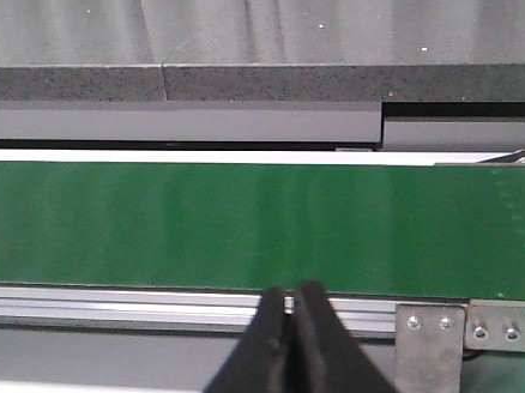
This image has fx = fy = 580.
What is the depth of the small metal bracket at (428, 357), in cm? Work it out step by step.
Physical span ≈ 3.2 cm
Edges: (397, 357), (462, 357)
Apparent span = 462 − 397 = 65 px
Distance = focal length × physical span ÷ apparent span = 580 × 3.2 ÷ 65 = 28.6 cm
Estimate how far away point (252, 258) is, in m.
0.334
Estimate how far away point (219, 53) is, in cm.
61.1
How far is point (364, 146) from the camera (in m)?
0.616
